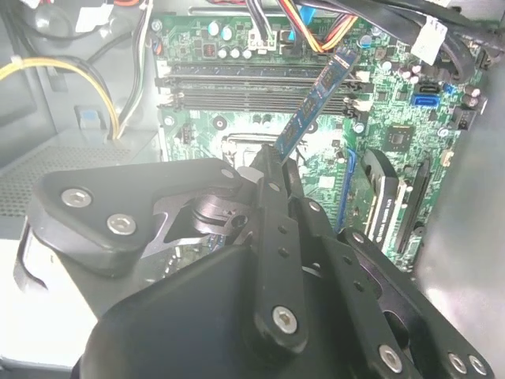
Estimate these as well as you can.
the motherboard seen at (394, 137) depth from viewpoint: 0.255m
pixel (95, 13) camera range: 0.161m
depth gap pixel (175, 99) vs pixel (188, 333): 0.182m
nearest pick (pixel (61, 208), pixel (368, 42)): Pixel (61, 208)
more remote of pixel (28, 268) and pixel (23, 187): Pixel (23, 187)
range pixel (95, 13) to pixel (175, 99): 0.088m
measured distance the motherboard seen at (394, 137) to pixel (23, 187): 0.273m
